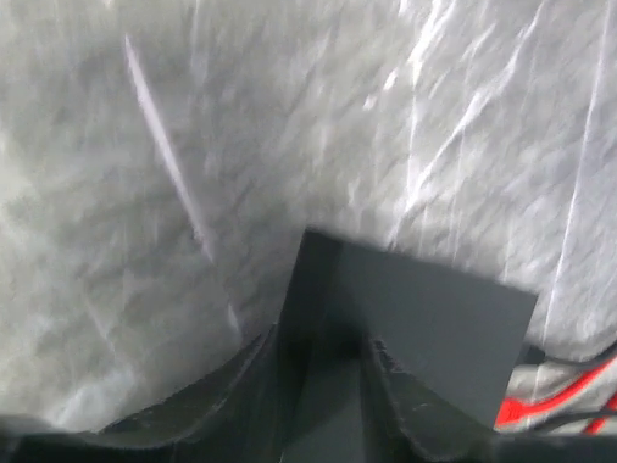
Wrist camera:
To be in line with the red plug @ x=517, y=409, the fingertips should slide 3.7 inches right.
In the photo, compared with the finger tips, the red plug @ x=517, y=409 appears lower.
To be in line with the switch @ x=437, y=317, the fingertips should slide 1.6 inches right.
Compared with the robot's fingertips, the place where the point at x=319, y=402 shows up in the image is lower.
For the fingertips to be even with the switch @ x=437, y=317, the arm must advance 0.8 inches.
